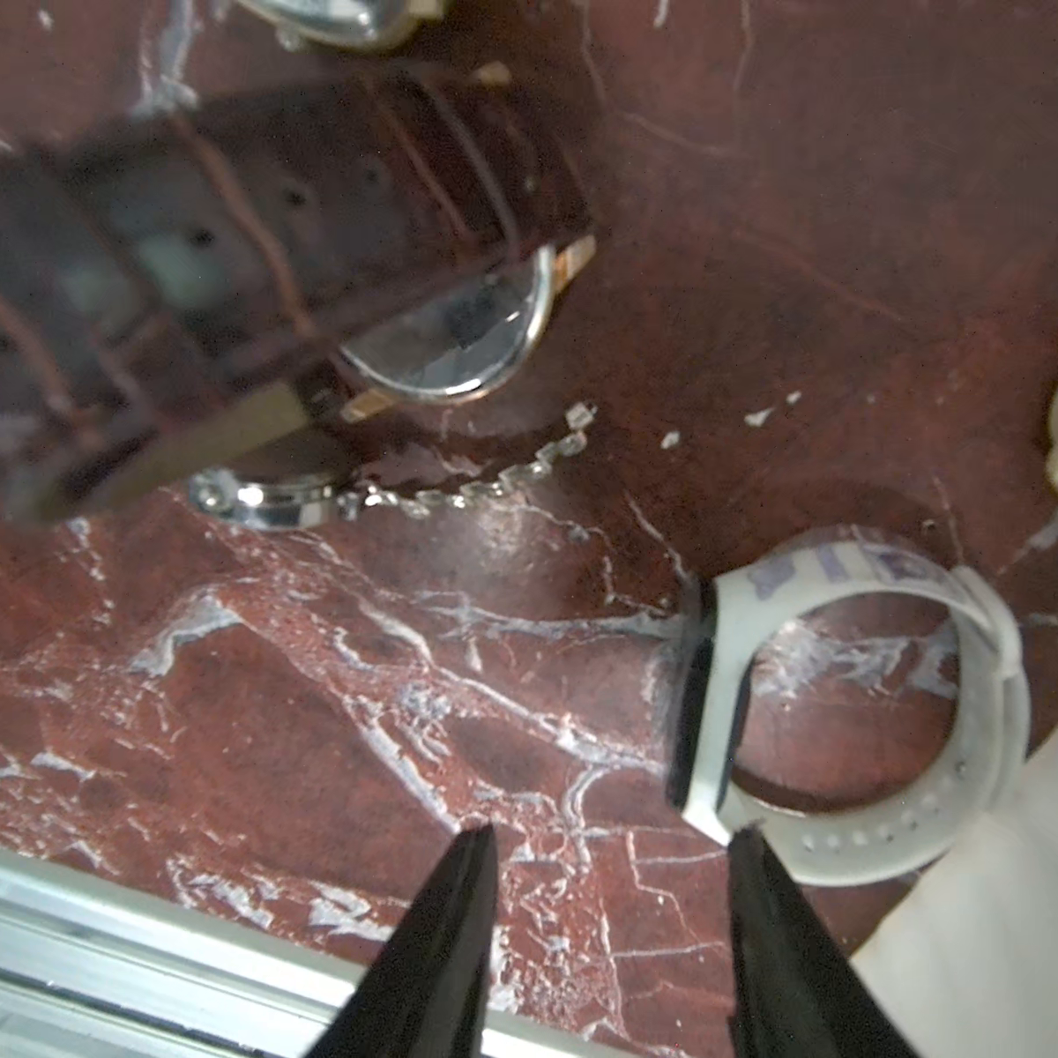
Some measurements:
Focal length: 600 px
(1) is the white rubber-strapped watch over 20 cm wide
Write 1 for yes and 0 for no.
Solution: 0
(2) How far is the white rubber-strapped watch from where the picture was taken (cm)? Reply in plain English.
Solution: The white rubber-strapped watch sits about 12.6 cm away.
